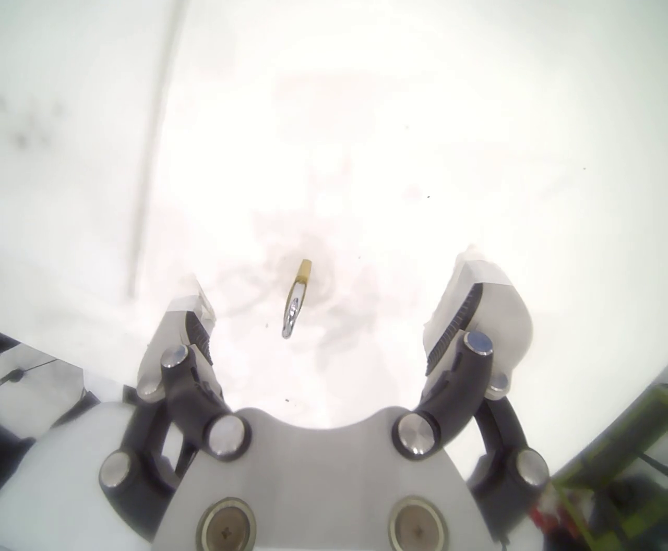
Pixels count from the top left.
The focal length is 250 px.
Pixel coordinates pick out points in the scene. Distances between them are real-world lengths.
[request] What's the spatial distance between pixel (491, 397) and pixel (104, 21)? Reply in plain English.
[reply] Approximately 29.6 cm.
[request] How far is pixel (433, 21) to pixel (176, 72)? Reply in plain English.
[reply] approx 17.2 cm
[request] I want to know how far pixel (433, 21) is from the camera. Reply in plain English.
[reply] 14.8 cm from the camera.
